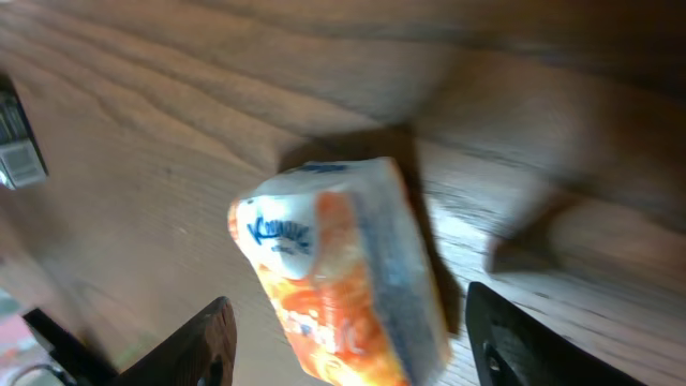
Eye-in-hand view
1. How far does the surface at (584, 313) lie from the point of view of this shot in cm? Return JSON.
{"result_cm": 9.1}
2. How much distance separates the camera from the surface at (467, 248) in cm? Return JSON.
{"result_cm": 10.1}
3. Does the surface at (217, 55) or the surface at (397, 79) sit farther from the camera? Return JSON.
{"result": "surface at (217, 55)"}
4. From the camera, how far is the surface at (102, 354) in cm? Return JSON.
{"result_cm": 43.5}
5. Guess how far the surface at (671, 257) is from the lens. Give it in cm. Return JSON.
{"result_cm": 7.6}
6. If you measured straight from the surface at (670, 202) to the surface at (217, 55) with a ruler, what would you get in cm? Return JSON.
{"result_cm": 13.2}
